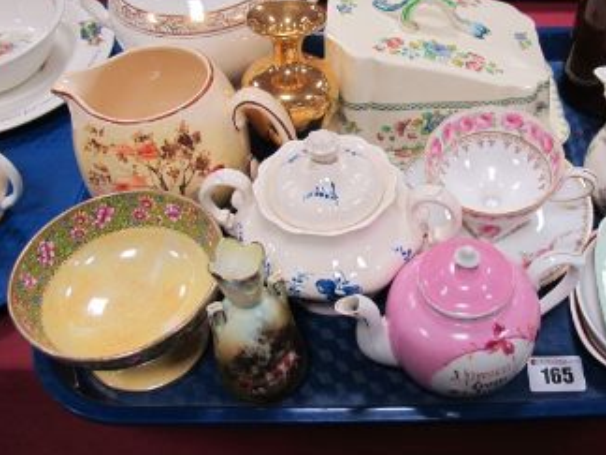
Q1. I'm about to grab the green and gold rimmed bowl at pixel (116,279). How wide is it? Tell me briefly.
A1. Probably around 15.0 cm.

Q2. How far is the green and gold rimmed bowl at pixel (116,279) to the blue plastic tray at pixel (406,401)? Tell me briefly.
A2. 21.5 cm

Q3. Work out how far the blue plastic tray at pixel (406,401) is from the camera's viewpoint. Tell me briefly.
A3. Roughly 75.9 cm from the viewpoint.

